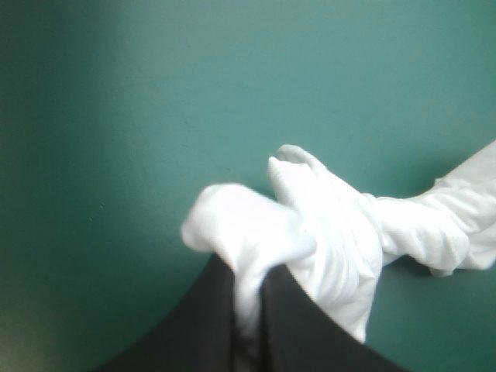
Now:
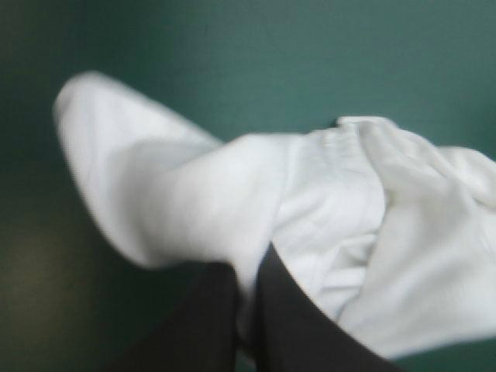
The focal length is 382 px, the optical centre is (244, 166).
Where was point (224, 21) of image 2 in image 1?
[103, 59]
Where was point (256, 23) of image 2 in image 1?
[126, 58]
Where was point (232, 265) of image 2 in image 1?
on the gripper
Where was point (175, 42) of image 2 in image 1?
[70, 77]
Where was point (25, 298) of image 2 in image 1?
out of view
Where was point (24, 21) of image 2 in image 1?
out of view
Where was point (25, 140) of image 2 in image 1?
out of view
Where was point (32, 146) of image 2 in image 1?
out of view
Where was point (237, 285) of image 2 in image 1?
on the gripper
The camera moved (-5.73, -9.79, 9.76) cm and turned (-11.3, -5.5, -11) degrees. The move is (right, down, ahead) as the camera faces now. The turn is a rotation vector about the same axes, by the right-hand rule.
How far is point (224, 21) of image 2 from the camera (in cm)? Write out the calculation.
Same point in image 1: (103, 59)
Lens distortion: small
With the camera's turn undone = (103, 59) rotated by (11.3, 5.5, 11) degrees = (165, -47)
Shift in y = -47 − 21 = -68 px
Pixels from centre = -47 − 166 = -213 px
Depth = (focal length × move down − pixels from centre × move ahead) / shift = (382 × (-9.79) − (-213) × 9.76) / (-68) = (-3739.78 − (-2078.88)) / (-68) = -1660.9 / (-68) = 24.4 cm
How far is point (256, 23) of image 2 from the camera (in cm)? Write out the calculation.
Same point in image 1: (126, 58)
Lens distortion: small
With the camera's turn undone = (126, 58) rotated by (11.3, 5.5, 11) degrees = (188, -44)
Shift in x = 188 − 256 = -68 px
Pixels from centre = 188 − 244 = -56 px
Depth = (focal length × move right − pixels from centre × move ahead) / shift = (382 × (-5.73) − (-56) × 9.76) / (-68) = (-2188.86 − (-546.56)) / (-68) = -1642.3 / (-68) = 24.2 cm
